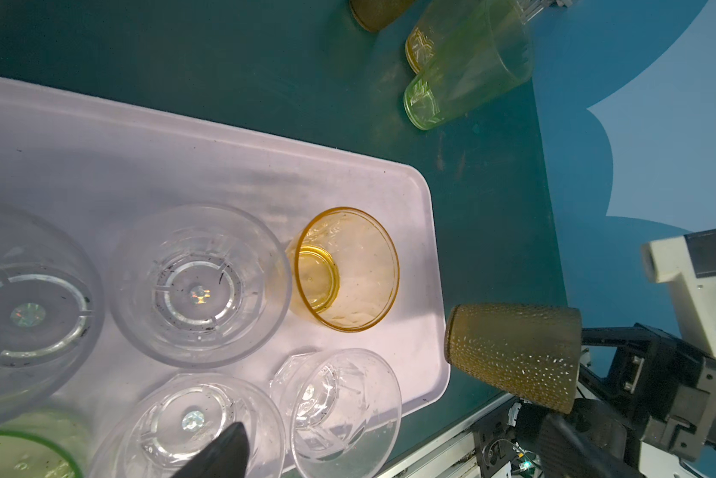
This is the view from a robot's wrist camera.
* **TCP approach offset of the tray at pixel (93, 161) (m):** 0.14
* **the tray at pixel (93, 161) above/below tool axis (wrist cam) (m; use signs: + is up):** 0.06
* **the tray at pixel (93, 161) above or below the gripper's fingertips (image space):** above
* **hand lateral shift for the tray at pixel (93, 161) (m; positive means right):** -0.20
